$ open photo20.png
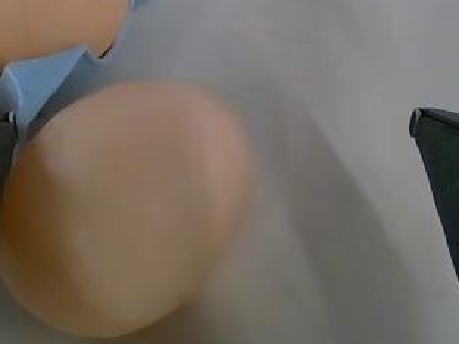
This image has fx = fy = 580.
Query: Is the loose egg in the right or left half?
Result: left
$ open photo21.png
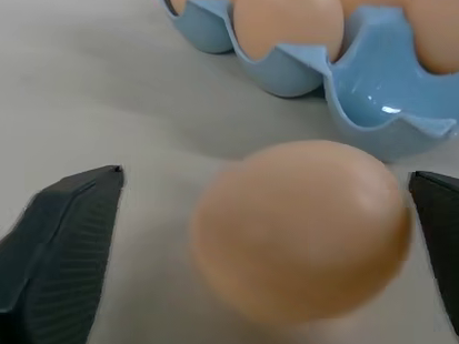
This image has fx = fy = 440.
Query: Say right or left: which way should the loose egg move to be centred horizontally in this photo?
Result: left
